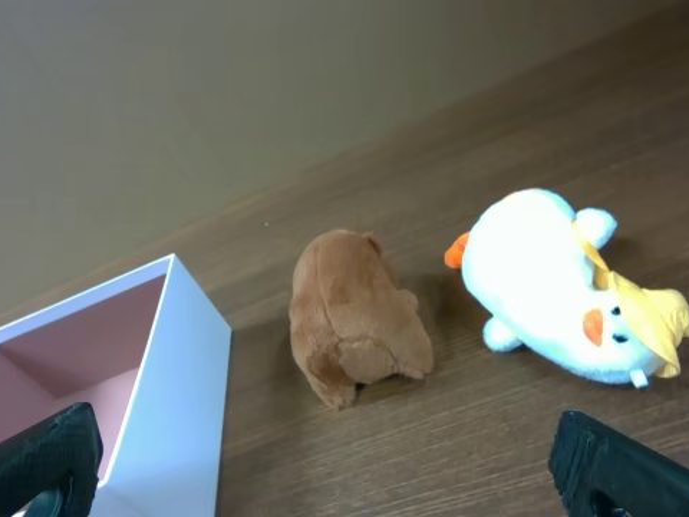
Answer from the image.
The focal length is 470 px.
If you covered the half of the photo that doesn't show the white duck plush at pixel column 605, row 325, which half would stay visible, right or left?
right
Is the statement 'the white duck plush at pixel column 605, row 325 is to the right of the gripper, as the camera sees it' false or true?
true
